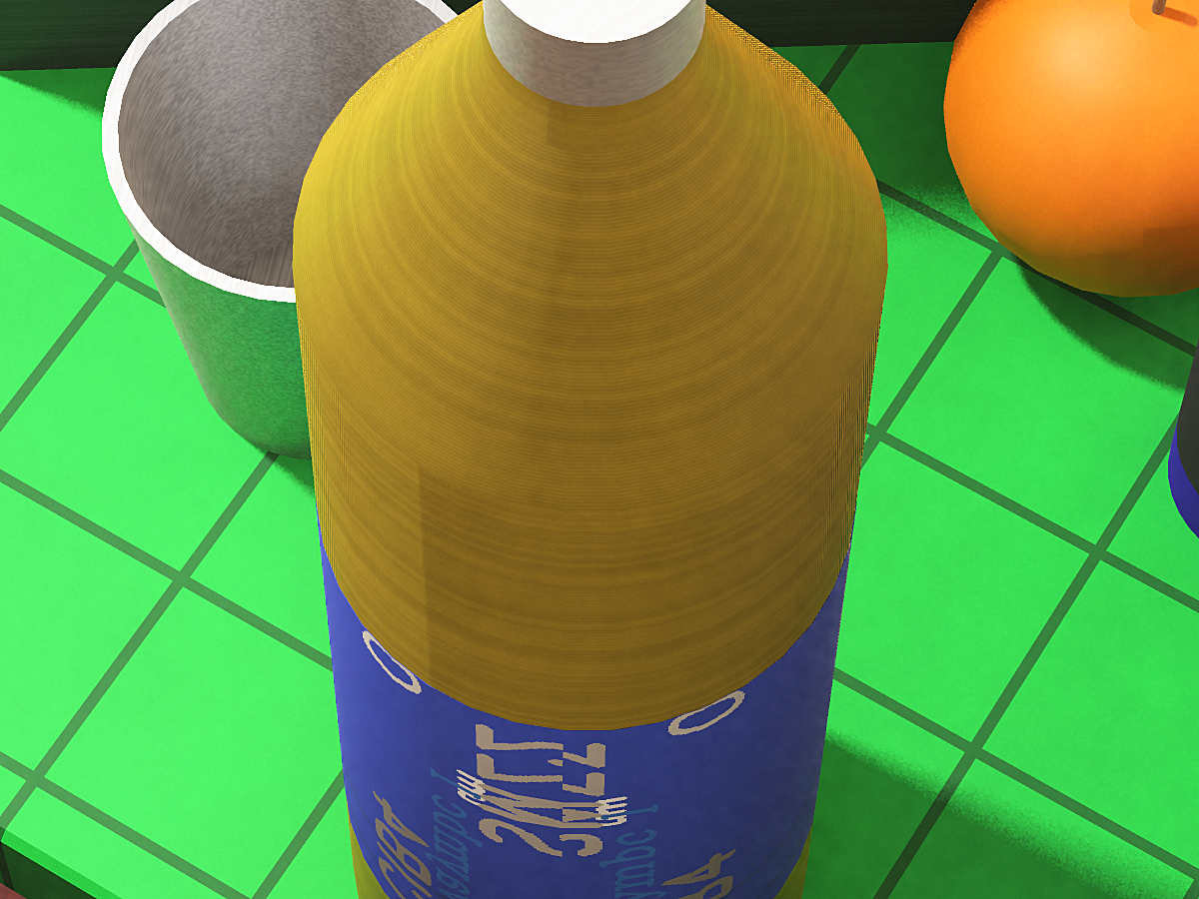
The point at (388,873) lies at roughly 32 inches from the camera.
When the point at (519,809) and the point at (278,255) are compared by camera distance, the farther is the point at (278,255).
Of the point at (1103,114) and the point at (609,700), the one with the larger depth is the point at (1103,114).
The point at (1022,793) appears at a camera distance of 34 inches.
